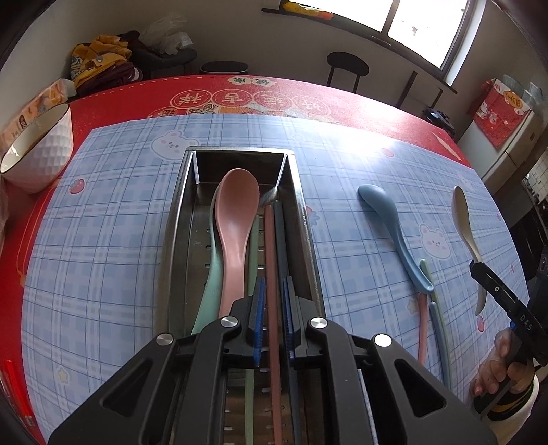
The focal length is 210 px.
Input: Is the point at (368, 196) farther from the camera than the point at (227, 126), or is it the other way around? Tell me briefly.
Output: The point at (227, 126), by depth.
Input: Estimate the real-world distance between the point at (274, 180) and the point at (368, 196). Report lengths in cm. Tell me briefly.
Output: Around 10.6 cm, point to point.
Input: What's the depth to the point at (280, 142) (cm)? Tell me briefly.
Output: Somewhere near 25.4 cm.
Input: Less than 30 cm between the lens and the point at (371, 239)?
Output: yes
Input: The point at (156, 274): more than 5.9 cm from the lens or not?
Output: yes
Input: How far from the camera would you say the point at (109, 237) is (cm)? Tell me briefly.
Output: Looks like 15.0 cm.
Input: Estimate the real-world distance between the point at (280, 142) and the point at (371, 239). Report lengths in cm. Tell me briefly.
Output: Somewhere around 16.1 cm.
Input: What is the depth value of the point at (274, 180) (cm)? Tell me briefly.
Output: Approximately 19.8 cm.
